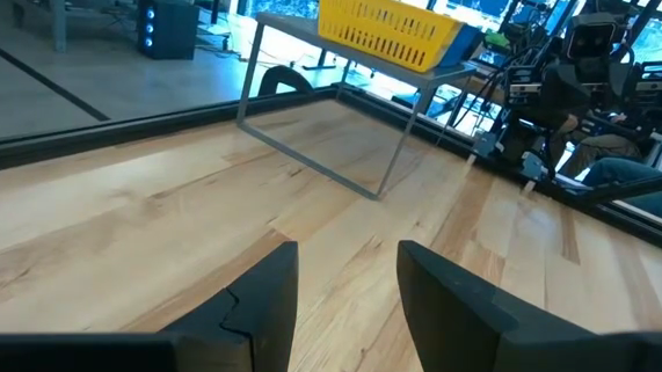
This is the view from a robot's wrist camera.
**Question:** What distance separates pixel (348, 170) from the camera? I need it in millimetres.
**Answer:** 507

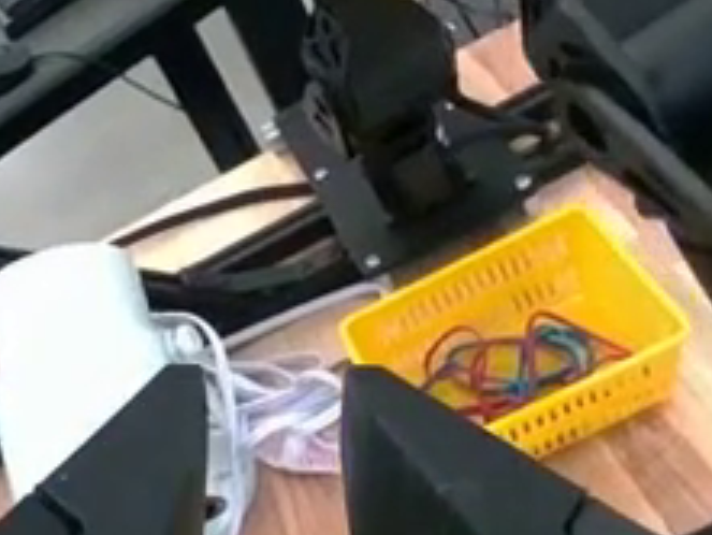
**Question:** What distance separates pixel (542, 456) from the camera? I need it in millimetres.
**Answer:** 568

